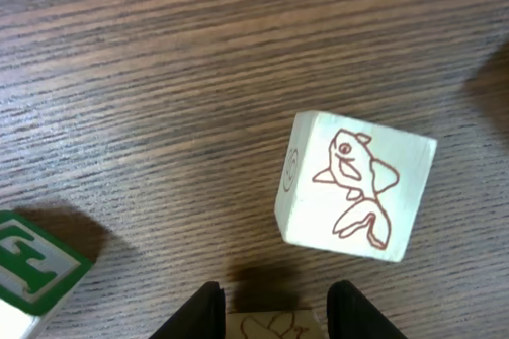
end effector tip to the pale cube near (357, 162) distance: 48 millimeters
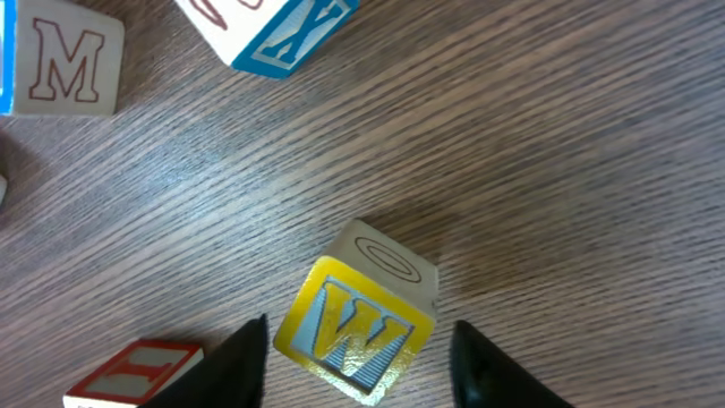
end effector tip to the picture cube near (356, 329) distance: 13 millimeters
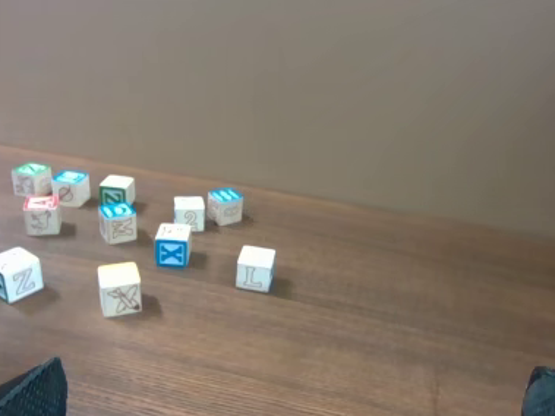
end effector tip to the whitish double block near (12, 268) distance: 354 millimeters
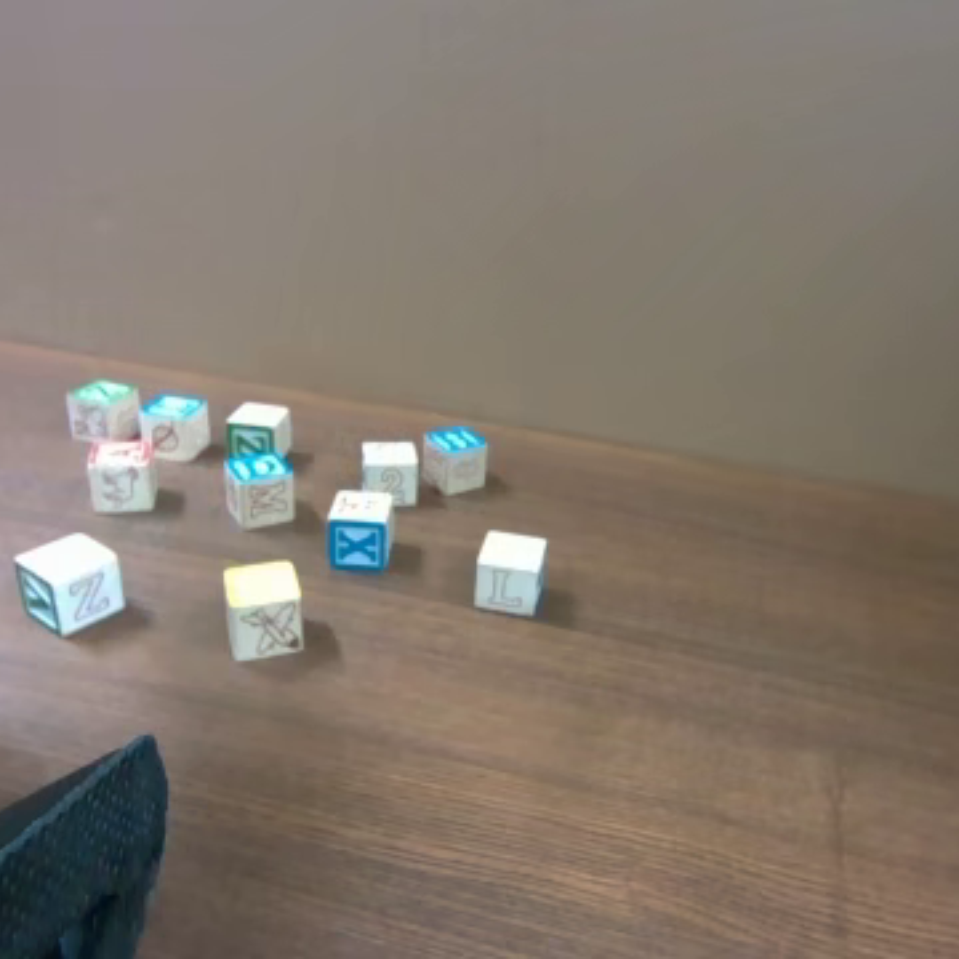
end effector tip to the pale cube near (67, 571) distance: 354 millimeters
